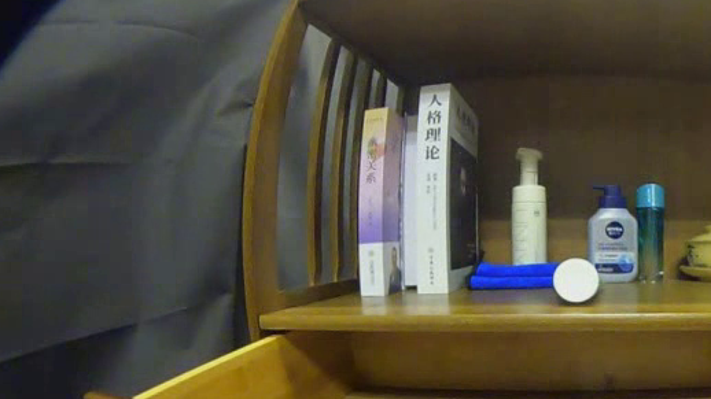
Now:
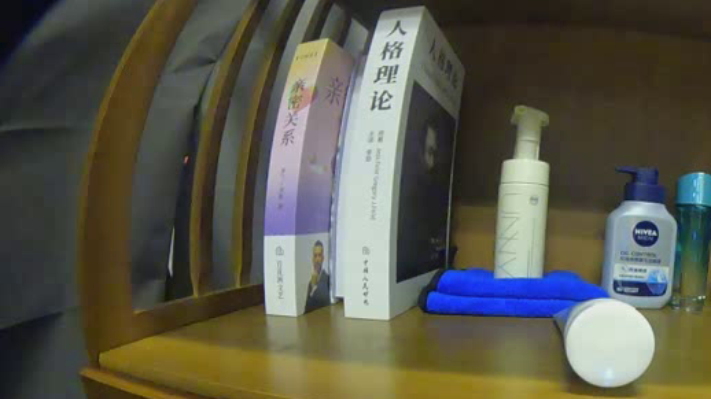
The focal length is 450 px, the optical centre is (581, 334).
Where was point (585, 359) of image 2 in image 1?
[566, 289]
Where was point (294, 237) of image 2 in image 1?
[381, 244]
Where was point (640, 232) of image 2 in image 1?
[610, 229]
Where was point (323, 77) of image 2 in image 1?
[388, 136]
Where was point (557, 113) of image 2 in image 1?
[549, 146]
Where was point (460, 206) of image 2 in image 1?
[485, 221]
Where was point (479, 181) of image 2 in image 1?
[497, 202]
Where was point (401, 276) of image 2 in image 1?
[453, 266]
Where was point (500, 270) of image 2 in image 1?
[517, 261]
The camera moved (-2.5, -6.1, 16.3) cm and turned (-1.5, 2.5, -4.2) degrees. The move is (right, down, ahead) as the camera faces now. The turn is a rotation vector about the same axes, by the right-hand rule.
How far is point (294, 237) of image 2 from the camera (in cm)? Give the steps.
Same point in image 1: (381, 244)
Lens distortion: too large to triangulate
Depth ≈ 24.6 cm
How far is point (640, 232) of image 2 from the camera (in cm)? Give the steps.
Same point in image 1: (610, 229)
Lens distortion: too large to triangulate
Depth ≈ 35.6 cm
